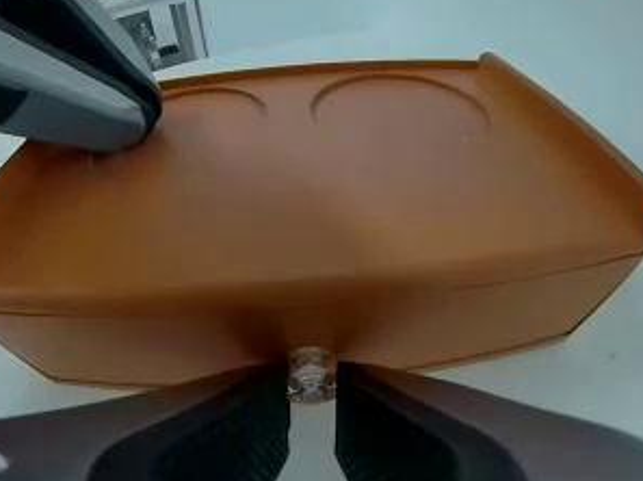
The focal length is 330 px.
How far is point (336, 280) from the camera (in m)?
0.07
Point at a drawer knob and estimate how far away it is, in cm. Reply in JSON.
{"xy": [310, 375], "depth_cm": 8.3}
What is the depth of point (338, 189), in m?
0.10
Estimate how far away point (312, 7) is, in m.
0.72
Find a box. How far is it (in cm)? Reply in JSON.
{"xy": [321, 202], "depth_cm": 9.2}
